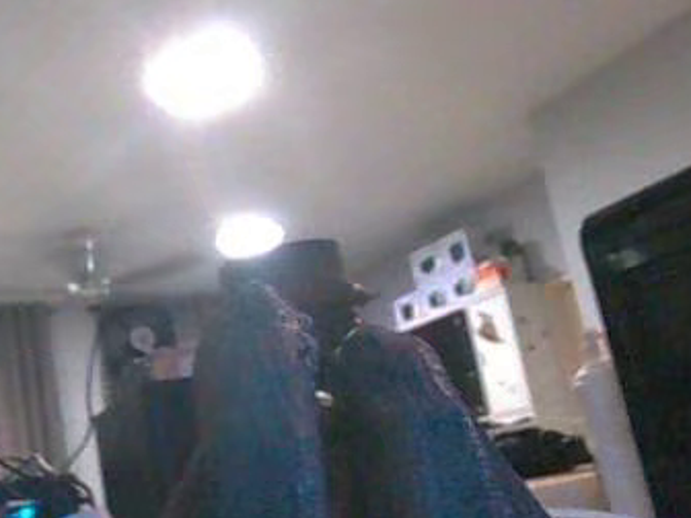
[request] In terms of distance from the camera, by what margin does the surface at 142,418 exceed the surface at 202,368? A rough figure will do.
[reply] The surface at 142,418 is farther by 631 mm.
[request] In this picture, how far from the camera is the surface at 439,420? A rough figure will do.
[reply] Roughly 76 mm.
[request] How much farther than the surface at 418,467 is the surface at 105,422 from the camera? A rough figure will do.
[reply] Roughly 702 mm.
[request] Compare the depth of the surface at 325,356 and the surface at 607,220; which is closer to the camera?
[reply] The surface at 325,356 is the nearer one.
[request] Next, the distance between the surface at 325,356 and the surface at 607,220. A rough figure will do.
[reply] Close to 602 mm.
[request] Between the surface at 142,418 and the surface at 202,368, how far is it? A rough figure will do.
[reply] Straight line: 665 mm.
